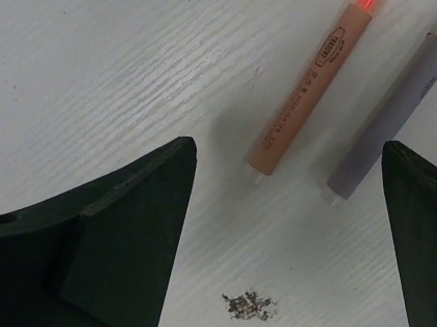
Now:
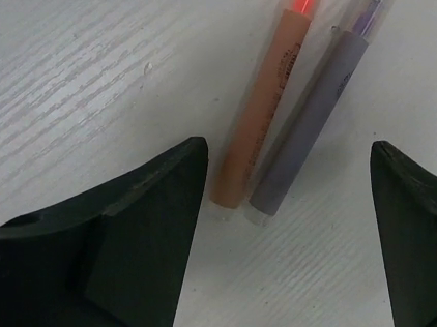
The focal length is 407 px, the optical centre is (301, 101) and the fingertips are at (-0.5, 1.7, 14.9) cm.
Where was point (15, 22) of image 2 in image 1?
[155, 31]
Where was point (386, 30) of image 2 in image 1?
out of view
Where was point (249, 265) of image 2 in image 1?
[339, 250]
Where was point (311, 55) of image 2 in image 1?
[400, 57]
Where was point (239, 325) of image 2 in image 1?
[330, 305]
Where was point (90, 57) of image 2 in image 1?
[212, 60]
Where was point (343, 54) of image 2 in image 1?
[431, 57]
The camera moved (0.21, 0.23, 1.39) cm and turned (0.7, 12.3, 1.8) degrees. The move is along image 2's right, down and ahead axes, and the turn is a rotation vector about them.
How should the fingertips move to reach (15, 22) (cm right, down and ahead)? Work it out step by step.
Match in image 1: (155, 31)
Lens distortion: too large to triangulate
Depth by eye: about 13.1 cm
Right of the camera: about -9.4 cm
Down from the camera: about -2.6 cm
From the fingertips = (right, down, depth) - fingertips = (-9.4, -2.6, 13.1) - (-0.5, 1.7, 14.9) = (-8.9, -4.3, -1.8) cm
Would closing now pinch that exact spot? no
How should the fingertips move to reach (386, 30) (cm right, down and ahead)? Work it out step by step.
Match in image 1: out of view, so can't triangulate
Depth by eye: about 16.3 cm
Right of the camera = (x - centre x) * depth / focal length = (386 - 301) * 16.3 / 407 = 3.4 cm
Down from the camera = (y - centre y) * depth / focal length = (30 - 101) * 16.3 / 407 = -2.8 cm
From the fingertips = (right, down, depth) - fingertips = (3.4, -2.8, 16.3) - (-0.5, 1.7, 14.9) = (3.9, -4.5, 1.4) cm
Would closing now pinch that exact spot? no
